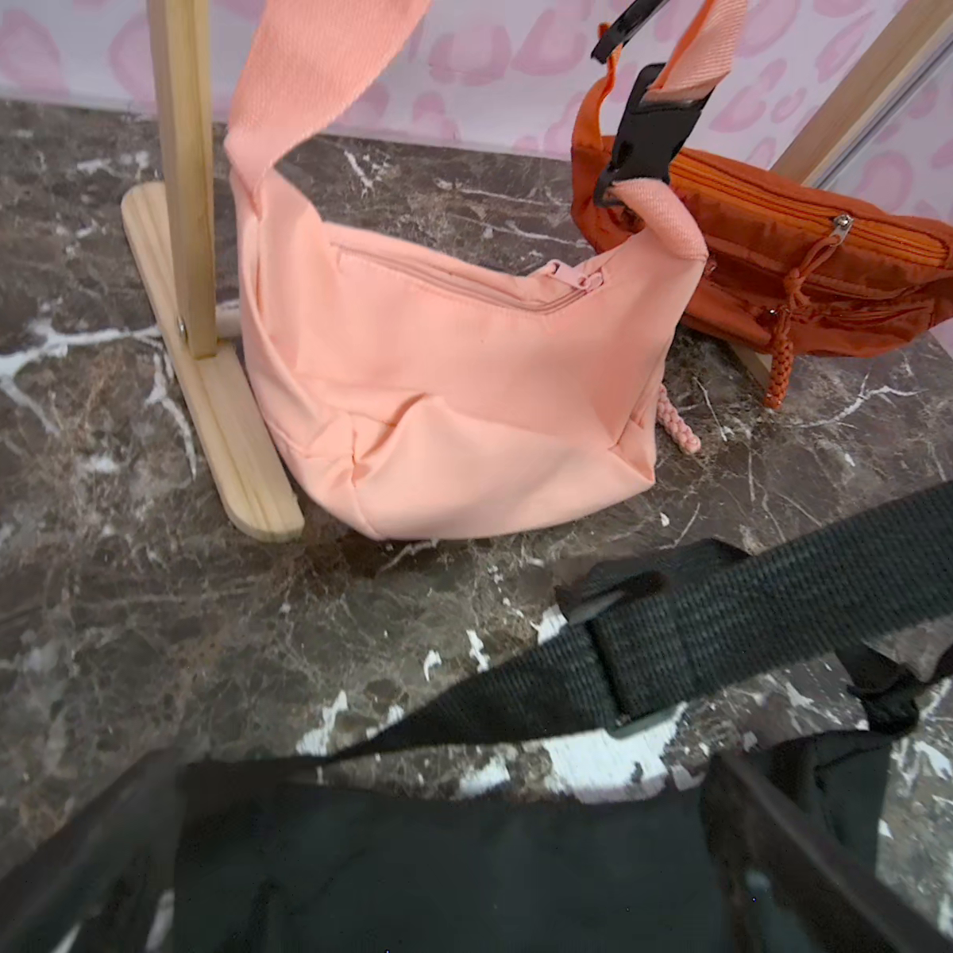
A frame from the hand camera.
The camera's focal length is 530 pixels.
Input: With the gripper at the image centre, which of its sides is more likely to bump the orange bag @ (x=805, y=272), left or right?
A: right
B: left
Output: A
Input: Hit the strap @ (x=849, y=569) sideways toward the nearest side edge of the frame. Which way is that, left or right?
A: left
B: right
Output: B
